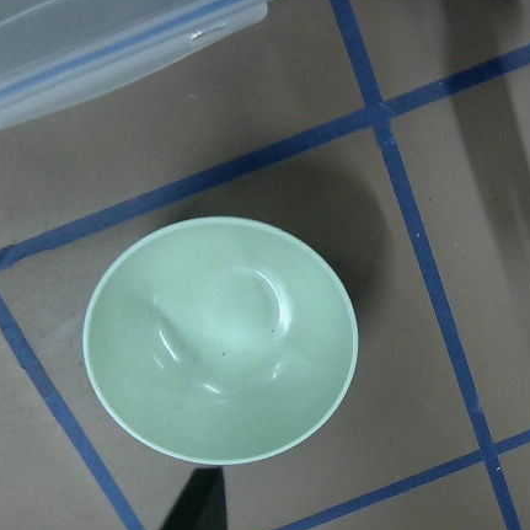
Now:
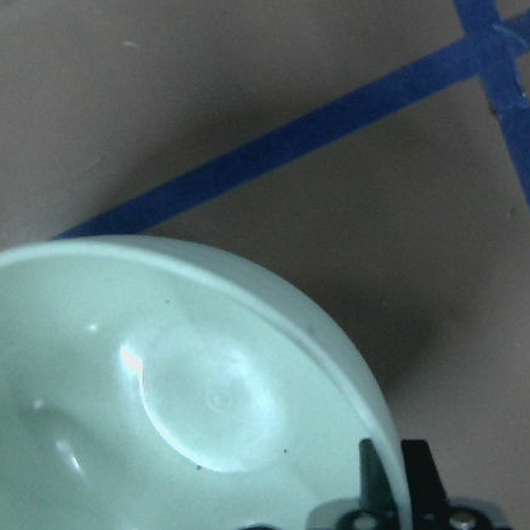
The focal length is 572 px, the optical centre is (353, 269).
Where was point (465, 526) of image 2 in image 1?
on the gripper
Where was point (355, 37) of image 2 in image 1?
[311, 103]
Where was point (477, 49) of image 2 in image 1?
[371, 114]
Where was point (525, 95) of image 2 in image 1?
[394, 138]
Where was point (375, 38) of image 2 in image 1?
[321, 104]
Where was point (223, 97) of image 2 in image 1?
[239, 127]
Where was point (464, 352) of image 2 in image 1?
[361, 273]
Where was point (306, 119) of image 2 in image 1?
[283, 142]
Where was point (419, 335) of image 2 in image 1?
[337, 263]
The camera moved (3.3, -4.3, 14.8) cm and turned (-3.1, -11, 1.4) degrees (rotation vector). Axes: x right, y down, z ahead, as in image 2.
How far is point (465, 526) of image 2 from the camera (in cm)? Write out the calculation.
Match in image 1: it moves with the camera, so can't triangulate
Estimated depth: about 11.1 cm
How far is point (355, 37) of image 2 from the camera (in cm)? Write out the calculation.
Match in image 1: (311, 103)
Lens distortion: small
With the camera's turn undone = (311, 103) rotated by (3.1, 11, -1.4) degrees = (417, 68)
Parallax in x = 417 - 355 = 62 px
Pixels from centre = 417 - 353 = 64 px
Depth = (focal length * move right - pixels from centre * move ahead) / parallax = (572 * 3.3 - 64 * 14.8) / 62 = (1887.6 - 947.2) / 62 = 940.4 / 62 = 15.2 cm
